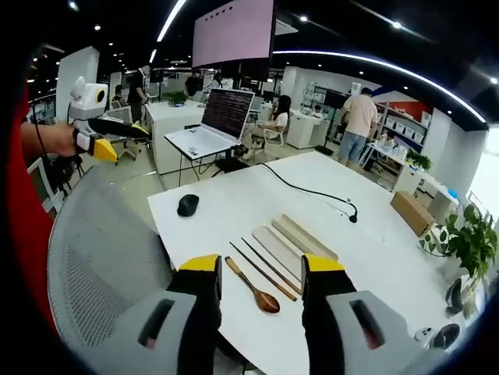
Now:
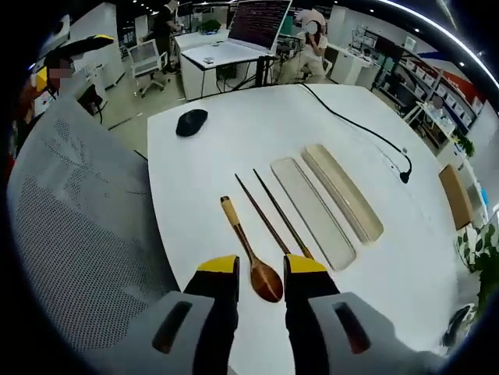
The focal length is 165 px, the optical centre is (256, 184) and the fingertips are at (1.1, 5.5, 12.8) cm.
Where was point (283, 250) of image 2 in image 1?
[274, 284]
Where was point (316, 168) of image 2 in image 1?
[283, 230]
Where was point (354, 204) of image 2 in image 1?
[314, 248]
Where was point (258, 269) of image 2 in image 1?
[260, 294]
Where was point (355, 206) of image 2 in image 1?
[315, 249]
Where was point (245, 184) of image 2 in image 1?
[238, 248]
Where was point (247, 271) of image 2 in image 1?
[253, 299]
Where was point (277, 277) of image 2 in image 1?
[274, 298]
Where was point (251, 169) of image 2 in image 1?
[240, 238]
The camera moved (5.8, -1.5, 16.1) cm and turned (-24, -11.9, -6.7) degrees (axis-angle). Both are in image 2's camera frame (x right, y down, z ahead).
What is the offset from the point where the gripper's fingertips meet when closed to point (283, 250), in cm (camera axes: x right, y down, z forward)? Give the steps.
Match in image 1: (274, 284)
Lens distortion: too large to triangulate
Depth by eye ≈ 24.9 cm
Right of the camera ≈ 4.4 cm
Down from the camera ≈ 10.7 cm
Offset = (right, down, depth) - fingertips = (4.4, 10.7, 24.9) - (1.1, 5.5, 12.8) = (3.3, 5.2, 12.1) cm
Is that point where the fingertips would close? no
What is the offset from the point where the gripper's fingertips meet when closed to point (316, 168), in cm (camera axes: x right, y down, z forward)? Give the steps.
Match in image 1: (283, 230)
Lens distortion: small
With the camera's turn undone = (283, 230) rotated by (24, 11.9, 6.7) degrees = (317, 165)
Disparity in y = 165 - 168 = -3 px, too small to triangulate
Depth by eye ≈ 33.9 cm
Right of the camera ≈ 13.1 cm
Down from the camera ≈ -3.5 cm
Offset = (right, down, depth) - fingertips = (13.1, -3.5, 33.9) - (1.1, 5.5, 12.8) = (12.0, -9.0, 21.1) cm
Is that point where the fingertips would close? no
